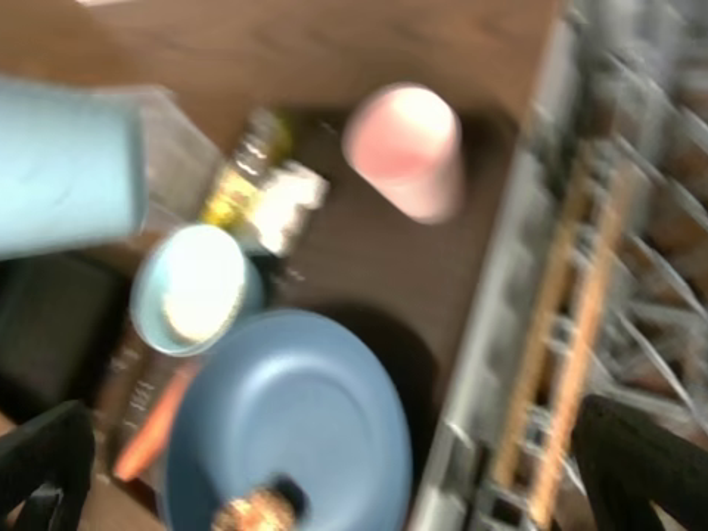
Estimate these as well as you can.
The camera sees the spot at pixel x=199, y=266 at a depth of 46.4 cm.
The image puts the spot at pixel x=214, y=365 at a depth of 38.5 cm.
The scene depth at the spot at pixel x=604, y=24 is 34.5 cm.
